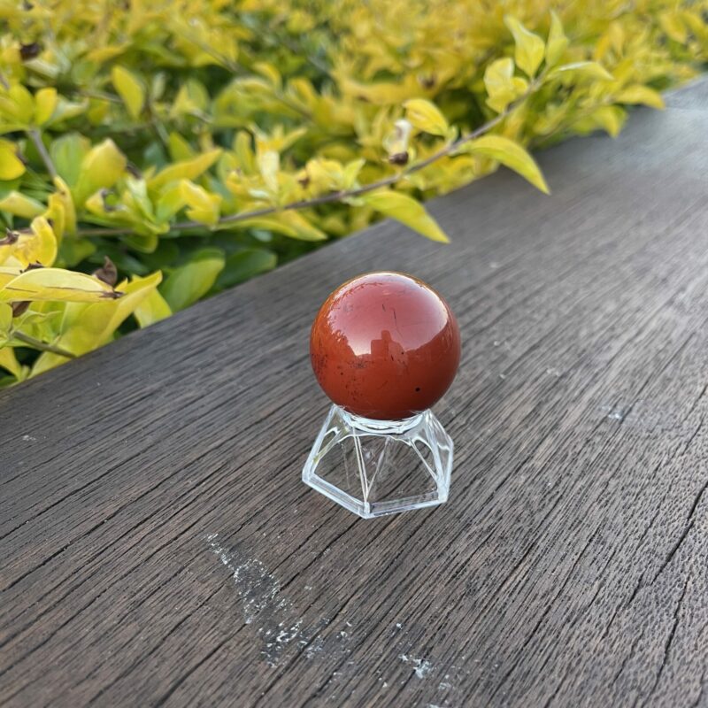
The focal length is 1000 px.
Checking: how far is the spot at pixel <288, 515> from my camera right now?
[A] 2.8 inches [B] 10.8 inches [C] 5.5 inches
[B]
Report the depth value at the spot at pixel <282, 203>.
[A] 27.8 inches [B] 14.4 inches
[B]
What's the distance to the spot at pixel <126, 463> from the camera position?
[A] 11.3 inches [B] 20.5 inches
[A]
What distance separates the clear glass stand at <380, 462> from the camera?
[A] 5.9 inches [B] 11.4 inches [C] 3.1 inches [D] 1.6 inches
[B]
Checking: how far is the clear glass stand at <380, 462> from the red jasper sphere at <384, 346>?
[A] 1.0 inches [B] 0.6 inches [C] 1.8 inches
[C]
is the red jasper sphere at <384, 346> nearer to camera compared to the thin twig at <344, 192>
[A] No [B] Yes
[B]
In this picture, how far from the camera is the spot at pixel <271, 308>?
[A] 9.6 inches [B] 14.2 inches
[B]
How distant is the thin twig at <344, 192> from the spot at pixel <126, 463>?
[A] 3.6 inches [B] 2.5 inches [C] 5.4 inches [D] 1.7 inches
[C]
